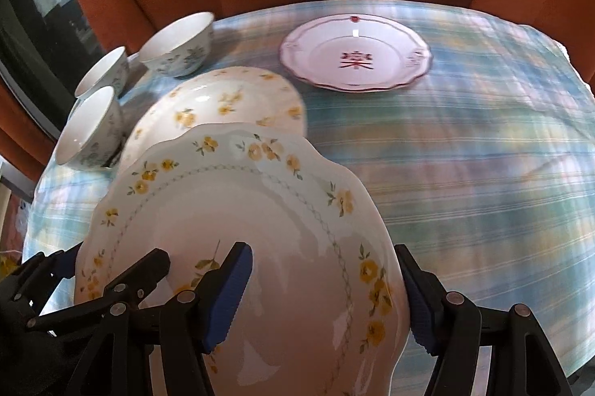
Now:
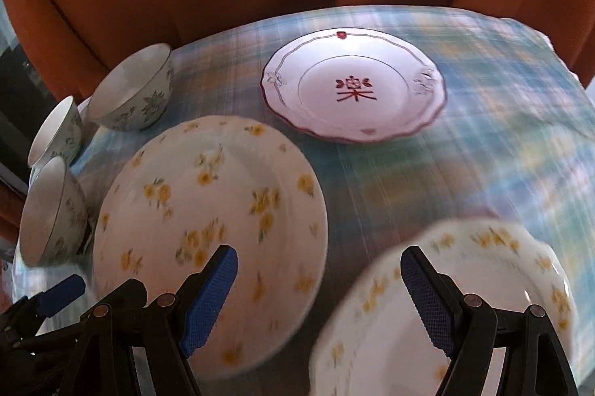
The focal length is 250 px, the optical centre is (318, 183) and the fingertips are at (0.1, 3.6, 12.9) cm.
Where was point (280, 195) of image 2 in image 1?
[275, 119]
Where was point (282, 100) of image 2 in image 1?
[294, 61]
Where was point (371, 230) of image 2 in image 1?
[345, 161]
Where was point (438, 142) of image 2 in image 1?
[420, 106]
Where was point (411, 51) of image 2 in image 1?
[411, 35]
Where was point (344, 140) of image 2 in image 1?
[331, 87]
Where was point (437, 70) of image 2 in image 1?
[428, 50]
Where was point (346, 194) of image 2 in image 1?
[332, 132]
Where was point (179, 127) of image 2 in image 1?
[211, 73]
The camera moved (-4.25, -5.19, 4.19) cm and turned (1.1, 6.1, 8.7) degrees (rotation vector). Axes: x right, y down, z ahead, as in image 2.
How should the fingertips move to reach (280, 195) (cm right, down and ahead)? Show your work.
Same point in image 1: (275, 119)
Lens distortion: small
Corrected for the turn = (275, 119) rotated by (-1.1, -6.1, -8.7) degrees = (238, 132)
Shift in y = 132 - 195 = -63 px
Pixels from centre = 132 - 183 = -51 px
Depth = (focal length · move down - pixels from centre · move ahead) / shift = (250 · (-5.19) - (-51) · 4.19) / (-63) = (-1297.5 - (-213.69)) / (-63) = -1083.81 / (-63) = 17.2 cm
Right of the camera = (x - centre x) · depth / focal length = (280 - 318) · 17.2 / 250 = -2.6 cm
Down from the camera = (y - centre y) · depth / focal length = (195 - 183) · 17.2 / 250 = 0.8 cm
From the fingertips = (right, down, depth) - fingertips = (-2.6, 0.8, 17.2) - (0.1, 3.6, 12.9) = (-2.7, -2.8, 4.3) cm
Between the fingers? no
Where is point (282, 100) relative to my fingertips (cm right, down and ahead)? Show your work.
Same point in image 1: (294, 61)
Lens distortion: too large to triangulate
Estimated depth ≈ 20.7 cm
Right of the camera ≈ -3.1 cm
Down from the camera ≈ -7.2 cm
From the fingertips = (right, down, depth) - fingertips = (-3.1, -7.2, 20.7) - (0.1, 3.6, 12.9) = (-3.2, -10.8, 7.8) cm
Between the fingers? no
